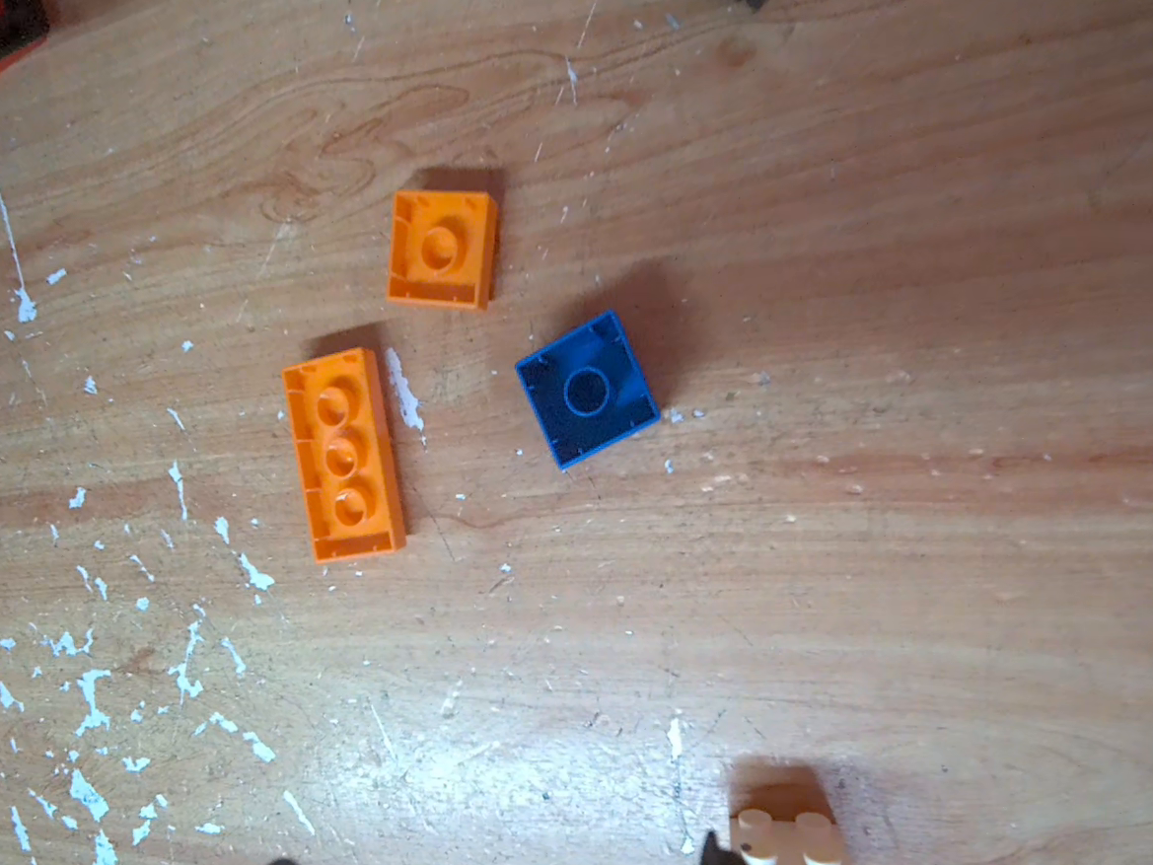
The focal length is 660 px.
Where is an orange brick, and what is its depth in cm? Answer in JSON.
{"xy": [335, 391], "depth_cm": 22.3}
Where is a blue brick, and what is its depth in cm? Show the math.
Position in the image: (585, 383)
Endpoints: (560, 338), (615, 442)
Size in pixels = √((615 - 560)² + (442 - 338)²) = 118 px
Physical size ≈ 3.2 cm
Depth = focal length · physical size / size in pixels = 660 · 3.2 / 118 = 17.9 cm
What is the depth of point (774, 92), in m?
0.187
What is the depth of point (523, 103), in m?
0.207
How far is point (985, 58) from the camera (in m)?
0.172
